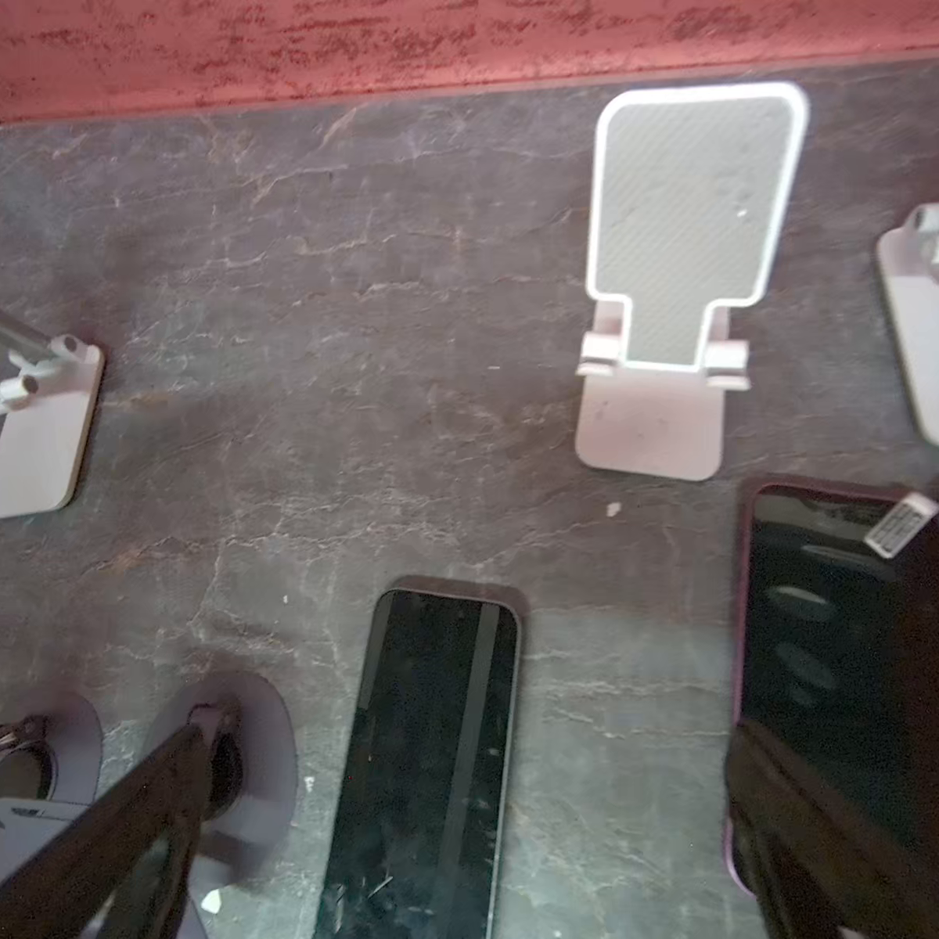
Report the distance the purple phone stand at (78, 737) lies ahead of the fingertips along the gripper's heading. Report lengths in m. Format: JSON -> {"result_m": 0.118}
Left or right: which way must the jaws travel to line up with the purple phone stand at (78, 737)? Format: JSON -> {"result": "left"}
